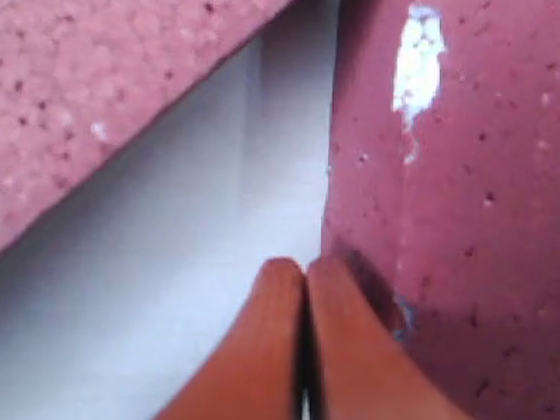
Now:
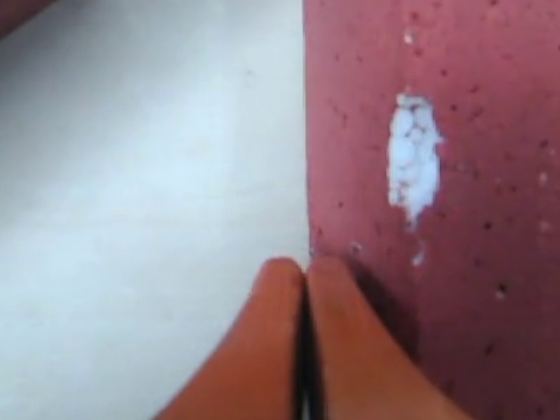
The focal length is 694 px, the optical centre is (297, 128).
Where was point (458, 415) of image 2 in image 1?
on the gripper
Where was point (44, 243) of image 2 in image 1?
[293, 214]
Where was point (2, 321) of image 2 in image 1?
hidden
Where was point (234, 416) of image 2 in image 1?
on the gripper
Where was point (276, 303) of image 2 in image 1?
on the gripper
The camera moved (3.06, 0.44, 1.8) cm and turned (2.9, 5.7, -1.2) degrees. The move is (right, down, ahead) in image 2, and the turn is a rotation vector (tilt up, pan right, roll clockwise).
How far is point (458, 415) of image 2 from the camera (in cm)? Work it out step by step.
Same point in image 1: it moves with the camera, so can't triangulate
Estimated depth ≈ 7.3 cm
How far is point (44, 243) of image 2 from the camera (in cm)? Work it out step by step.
Same point in image 1: (293, 214)
Lens distortion: small
With the camera's turn undone = (293, 214) rotated by (-2.9, -5.7, 1.2) degrees = (221, 250)
Parallax in x = 221 − 44 = 177 px
Pixels from centre = 221 − 297 = -76 px
Depth = (focal length × move right − pixels from centre × move ahead) / parallax = (694 × 3.06 − (-76) × 1.8) / 177 = (2123.64 − (-136.8)) / 177 = 2260.44 / 177 = 12.8 cm
